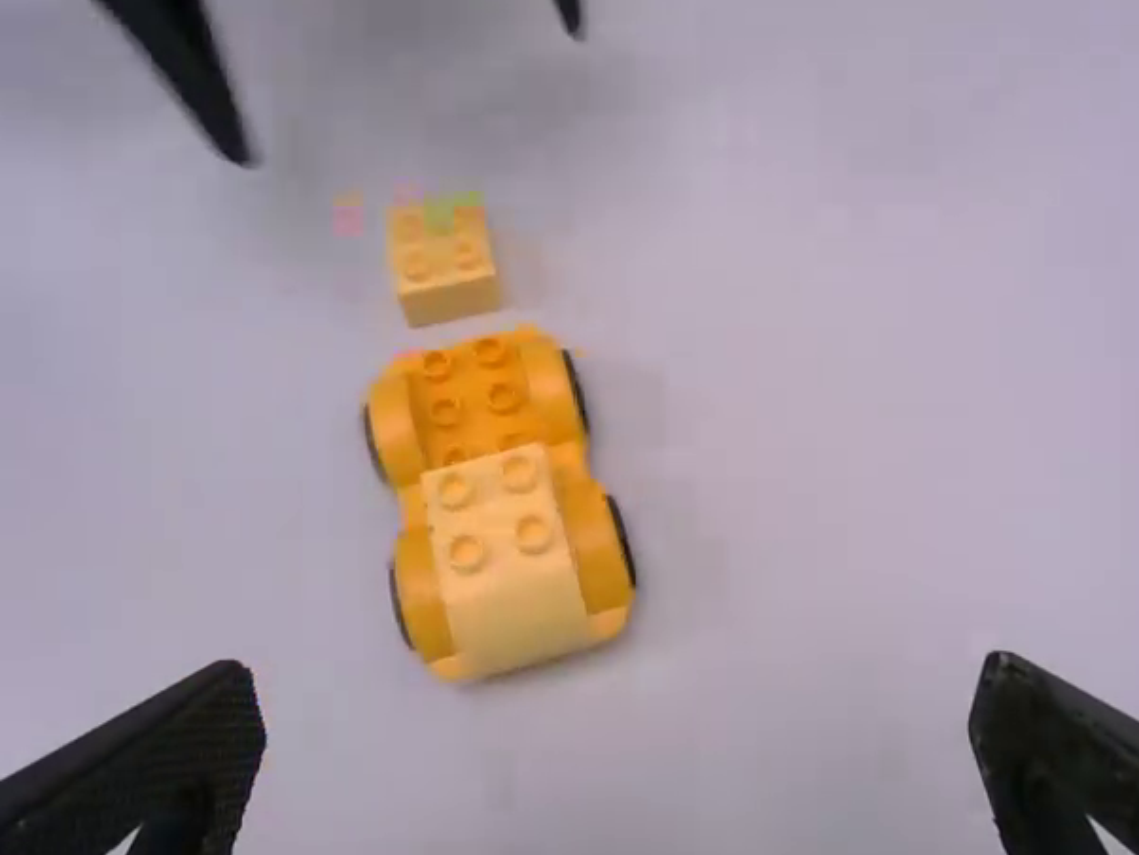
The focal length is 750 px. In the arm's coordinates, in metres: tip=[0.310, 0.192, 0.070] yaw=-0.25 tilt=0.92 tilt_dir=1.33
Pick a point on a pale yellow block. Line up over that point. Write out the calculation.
Pale yellow block: pixel (502, 555)
Going straight down, the gripper lands at: (622, 749)
Error right in the image: about -0.027 m
Error up in the image: about 0.040 m
Image right, in the arm's axes = (cos(yaw), sin(yaw)) = (cos(-0.25), sin(-0.25)) = (0.969, -0.247)
Image up, in the arm's axes = (-sin(yaw), cos(yaw)) = (0.247, 0.969)
Move = error right * image right + error up * image up = -0.027 * (0.969, -0.247) + 0.040 * (0.247, 0.969) = (-0.016, 0.045) m
Goal = tip + move = (0.310, 0.192) + (-0.016, 0.045) = (0.294, 0.237) m
Length of the move = sqrt((-0.016)^2 + 0.045^2) = 0.048 m
Lined up before the move (within 0.02 m)? 0.048 >= 0.02, so no
